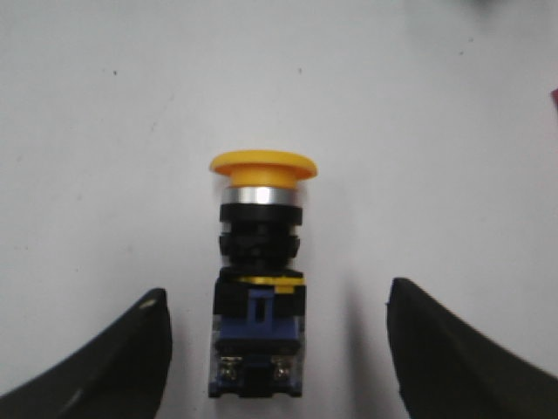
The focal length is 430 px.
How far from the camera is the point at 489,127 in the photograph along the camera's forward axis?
0.188 m

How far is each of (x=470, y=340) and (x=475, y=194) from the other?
0.116 m

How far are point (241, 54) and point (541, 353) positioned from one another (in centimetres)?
17.6

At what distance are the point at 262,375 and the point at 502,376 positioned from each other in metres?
0.075

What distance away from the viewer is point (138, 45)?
6.76 inches

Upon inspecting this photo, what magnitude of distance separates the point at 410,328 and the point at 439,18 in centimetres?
14.7

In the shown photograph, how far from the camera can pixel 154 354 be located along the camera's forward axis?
0.098m

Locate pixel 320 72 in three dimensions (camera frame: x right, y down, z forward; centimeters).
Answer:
(1.9, -5.3, 18.0)

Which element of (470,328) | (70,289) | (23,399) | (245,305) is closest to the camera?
(23,399)

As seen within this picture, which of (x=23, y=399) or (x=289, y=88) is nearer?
(x=23, y=399)

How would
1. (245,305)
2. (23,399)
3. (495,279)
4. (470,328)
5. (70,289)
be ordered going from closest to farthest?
(23,399), (470,328), (245,305), (70,289), (495,279)

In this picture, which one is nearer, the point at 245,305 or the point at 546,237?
the point at 245,305

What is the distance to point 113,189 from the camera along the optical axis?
165 millimetres

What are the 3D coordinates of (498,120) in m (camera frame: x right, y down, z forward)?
(0.097, -0.034, 0.189)

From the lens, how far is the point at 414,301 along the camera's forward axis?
0.325 feet

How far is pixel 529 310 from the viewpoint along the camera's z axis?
181 millimetres

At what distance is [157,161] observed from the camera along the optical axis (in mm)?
168

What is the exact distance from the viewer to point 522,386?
67 millimetres

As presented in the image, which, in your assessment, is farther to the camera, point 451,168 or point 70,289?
point 451,168

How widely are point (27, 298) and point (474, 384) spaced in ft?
0.489

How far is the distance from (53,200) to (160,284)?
50 mm

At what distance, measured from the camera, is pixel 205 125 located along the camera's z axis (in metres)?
0.172

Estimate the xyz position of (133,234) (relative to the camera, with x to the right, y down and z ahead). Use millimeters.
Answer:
(-54, 13, 164)
